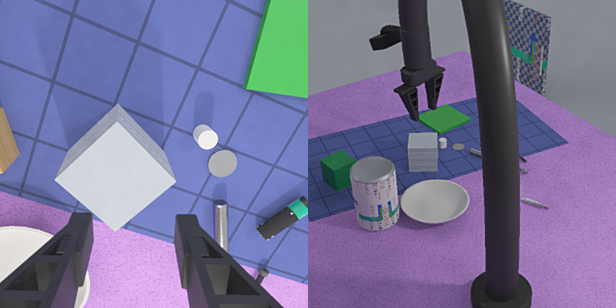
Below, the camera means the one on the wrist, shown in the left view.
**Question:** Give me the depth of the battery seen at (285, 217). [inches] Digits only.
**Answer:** 10.3

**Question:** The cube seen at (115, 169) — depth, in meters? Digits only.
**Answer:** 0.182

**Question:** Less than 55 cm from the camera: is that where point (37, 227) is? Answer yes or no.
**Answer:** Yes.

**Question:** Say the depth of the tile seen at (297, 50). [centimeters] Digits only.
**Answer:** 21.7

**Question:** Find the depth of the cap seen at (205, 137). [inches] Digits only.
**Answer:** 8.7

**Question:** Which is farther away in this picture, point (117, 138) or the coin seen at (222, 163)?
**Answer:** coin seen at (222, 163)

